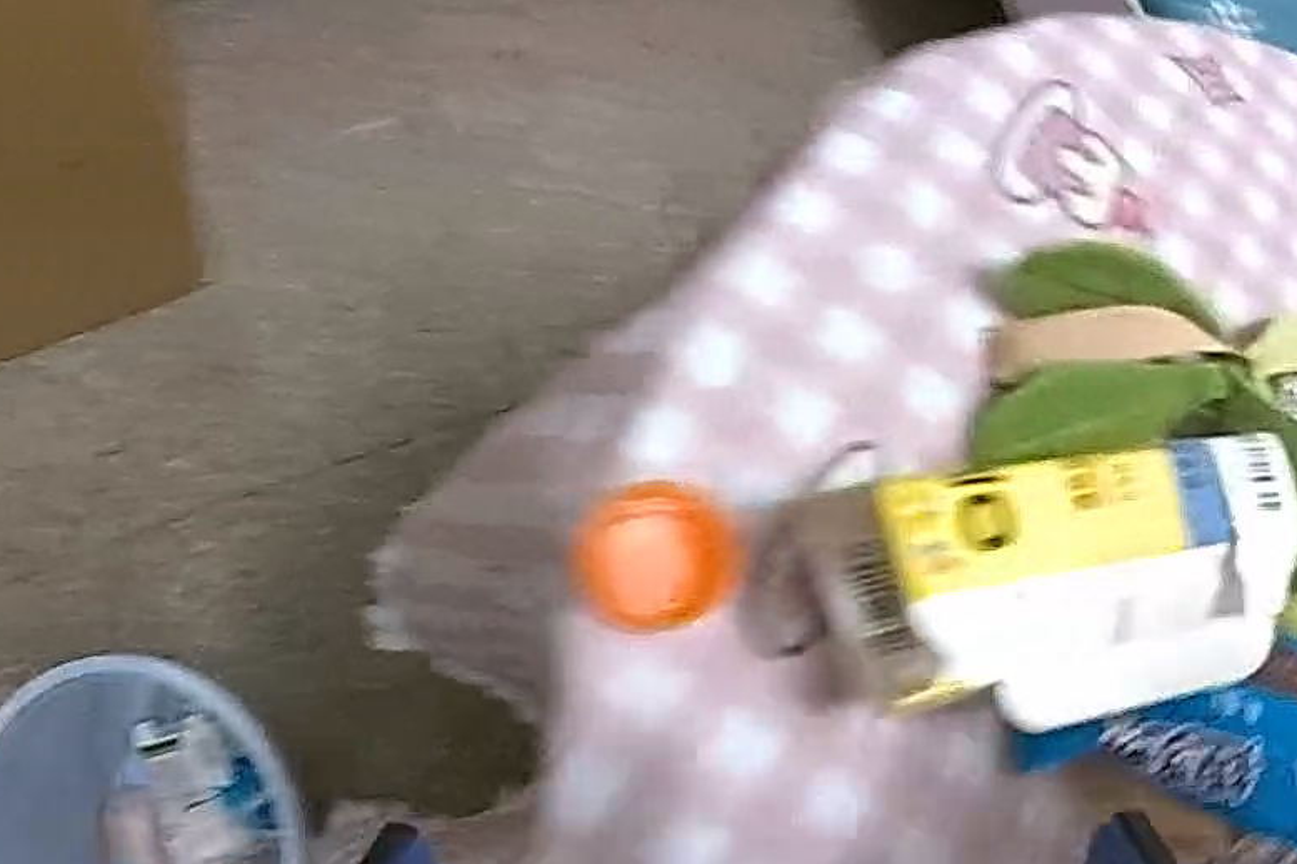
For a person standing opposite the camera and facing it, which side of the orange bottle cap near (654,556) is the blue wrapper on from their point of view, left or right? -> left
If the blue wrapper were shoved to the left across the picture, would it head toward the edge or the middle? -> the middle
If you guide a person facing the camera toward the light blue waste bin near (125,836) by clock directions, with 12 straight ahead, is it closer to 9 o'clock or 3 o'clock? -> 3 o'clock
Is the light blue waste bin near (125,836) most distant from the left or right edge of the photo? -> right
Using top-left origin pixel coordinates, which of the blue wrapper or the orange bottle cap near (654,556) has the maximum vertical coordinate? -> the blue wrapper
